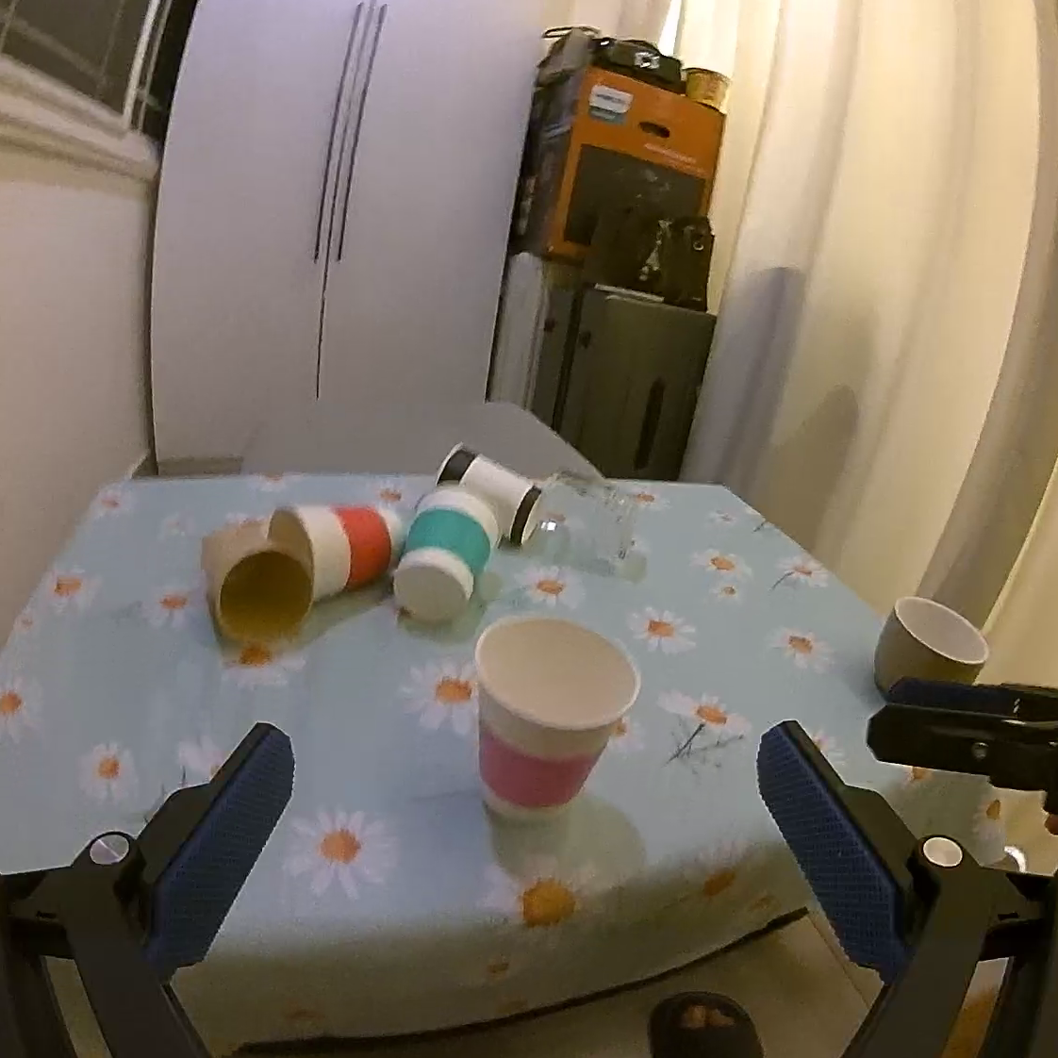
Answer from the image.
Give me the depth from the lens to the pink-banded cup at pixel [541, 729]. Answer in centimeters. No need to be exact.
About 23 cm.
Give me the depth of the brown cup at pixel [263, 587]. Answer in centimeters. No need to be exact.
About 38 cm.
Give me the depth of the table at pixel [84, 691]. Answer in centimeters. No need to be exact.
About 29 cm.
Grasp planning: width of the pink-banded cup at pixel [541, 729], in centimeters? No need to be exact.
About 7 cm.
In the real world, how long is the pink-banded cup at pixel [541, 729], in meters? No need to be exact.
About 0.09 m.
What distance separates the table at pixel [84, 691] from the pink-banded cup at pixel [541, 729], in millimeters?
About 293 mm.
